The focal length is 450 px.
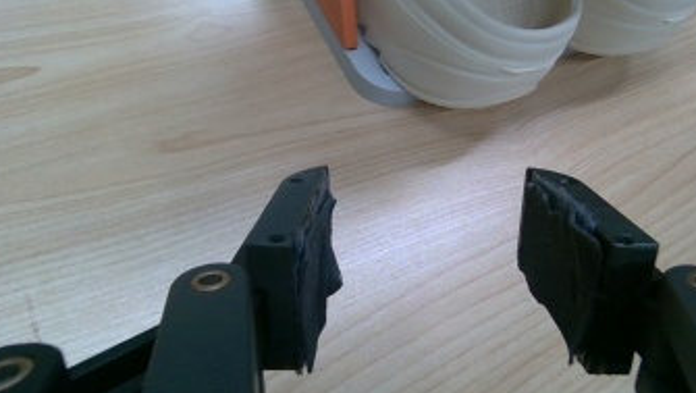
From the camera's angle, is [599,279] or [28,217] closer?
[599,279]

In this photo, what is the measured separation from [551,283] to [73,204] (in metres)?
0.171

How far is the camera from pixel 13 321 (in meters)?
0.159

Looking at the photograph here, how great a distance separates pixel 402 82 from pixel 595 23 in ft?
0.380

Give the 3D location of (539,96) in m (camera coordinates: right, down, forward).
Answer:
(0.110, -0.057, 0.252)

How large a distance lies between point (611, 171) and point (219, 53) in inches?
8.45

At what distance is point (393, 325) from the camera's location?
180mm

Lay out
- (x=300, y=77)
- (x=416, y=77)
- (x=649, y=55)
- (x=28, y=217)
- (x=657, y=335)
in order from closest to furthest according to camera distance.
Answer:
(x=657, y=335), (x=28, y=217), (x=416, y=77), (x=300, y=77), (x=649, y=55)

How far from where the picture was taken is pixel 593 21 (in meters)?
0.232

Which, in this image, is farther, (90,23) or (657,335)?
(90,23)

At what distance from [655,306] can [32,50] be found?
0.244 m

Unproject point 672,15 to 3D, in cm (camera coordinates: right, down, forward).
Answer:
(17.0, -9.5, 22.3)

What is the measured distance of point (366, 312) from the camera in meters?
0.180

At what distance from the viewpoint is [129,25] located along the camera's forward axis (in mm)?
220

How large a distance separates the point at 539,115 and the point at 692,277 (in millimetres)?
195

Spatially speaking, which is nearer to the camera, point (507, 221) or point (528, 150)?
point (507, 221)

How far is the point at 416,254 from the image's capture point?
0.195 meters

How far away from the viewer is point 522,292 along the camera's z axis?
0.196 m

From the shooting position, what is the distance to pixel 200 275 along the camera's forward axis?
2.90 inches

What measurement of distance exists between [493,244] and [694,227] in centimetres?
12.5

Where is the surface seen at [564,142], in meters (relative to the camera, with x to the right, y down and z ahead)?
(0.119, -0.030, 0.240)

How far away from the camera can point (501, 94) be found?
0.652 feet

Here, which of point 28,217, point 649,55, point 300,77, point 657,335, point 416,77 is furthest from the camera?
point 649,55
